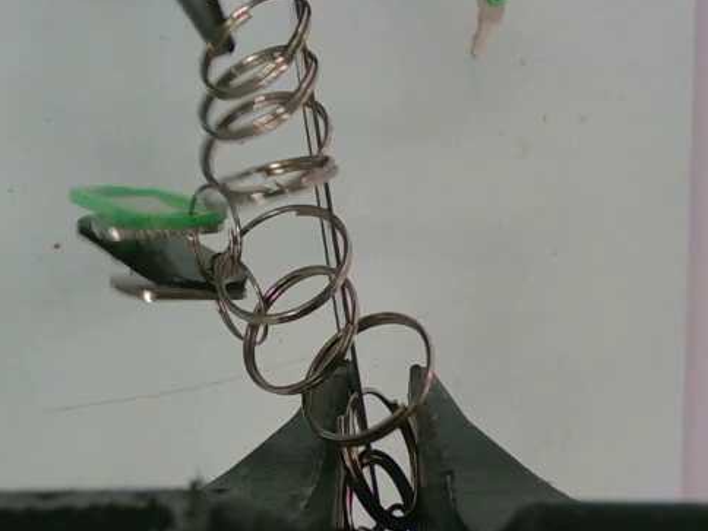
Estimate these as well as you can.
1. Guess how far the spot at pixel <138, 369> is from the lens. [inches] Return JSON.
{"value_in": 12.0}
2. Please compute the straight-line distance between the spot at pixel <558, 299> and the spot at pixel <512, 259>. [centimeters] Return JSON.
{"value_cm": 6.7}
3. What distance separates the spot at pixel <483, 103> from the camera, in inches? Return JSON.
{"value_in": 17.2}
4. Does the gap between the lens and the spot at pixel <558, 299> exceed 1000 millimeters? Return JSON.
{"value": false}
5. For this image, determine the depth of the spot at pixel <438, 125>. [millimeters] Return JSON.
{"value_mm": 414}
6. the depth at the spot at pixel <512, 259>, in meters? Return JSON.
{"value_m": 0.466}
